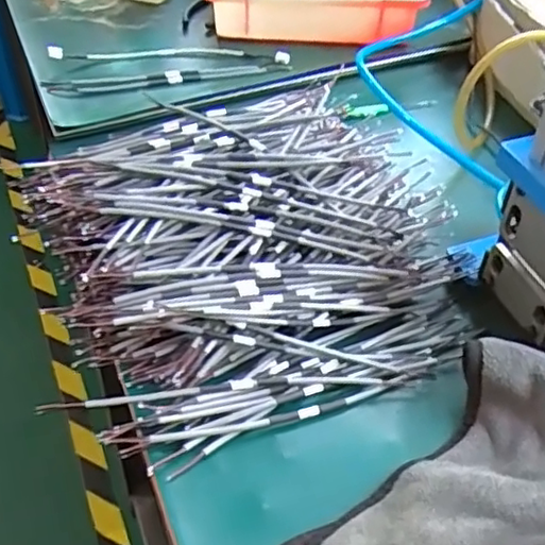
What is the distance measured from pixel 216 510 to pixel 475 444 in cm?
16.5

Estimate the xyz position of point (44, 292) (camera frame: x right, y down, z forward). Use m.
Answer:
(-0.526, 0.046, 1.520)

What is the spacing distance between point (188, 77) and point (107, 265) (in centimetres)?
31.2

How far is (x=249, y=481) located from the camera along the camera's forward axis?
1.374ft

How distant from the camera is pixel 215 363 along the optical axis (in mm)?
457

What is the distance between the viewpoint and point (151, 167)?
50.7cm

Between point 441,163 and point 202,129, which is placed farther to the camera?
point 441,163

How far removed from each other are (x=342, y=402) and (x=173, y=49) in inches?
18.58

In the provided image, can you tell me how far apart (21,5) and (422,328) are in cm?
64.3

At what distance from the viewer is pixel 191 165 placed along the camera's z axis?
19.66 inches

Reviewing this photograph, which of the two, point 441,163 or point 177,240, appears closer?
point 177,240

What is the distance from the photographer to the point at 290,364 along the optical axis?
18.64 inches

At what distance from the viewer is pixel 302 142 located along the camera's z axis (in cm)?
53.6

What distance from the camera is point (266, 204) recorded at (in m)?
0.494

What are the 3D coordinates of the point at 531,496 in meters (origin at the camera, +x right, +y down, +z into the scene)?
(0.144, 0.124, 0.385)

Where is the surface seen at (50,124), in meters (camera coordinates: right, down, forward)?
(-0.210, -0.140, 0.620)

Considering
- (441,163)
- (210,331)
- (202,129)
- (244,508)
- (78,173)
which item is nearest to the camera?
(244,508)

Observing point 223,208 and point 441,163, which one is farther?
point 441,163

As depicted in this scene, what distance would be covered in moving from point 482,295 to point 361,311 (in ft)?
0.331

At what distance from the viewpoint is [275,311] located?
460 millimetres

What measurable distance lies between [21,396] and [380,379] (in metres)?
1.355

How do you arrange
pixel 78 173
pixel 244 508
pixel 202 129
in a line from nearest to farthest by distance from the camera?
1. pixel 244 508
2. pixel 78 173
3. pixel 202 129

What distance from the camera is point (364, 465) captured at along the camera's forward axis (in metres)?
0.429
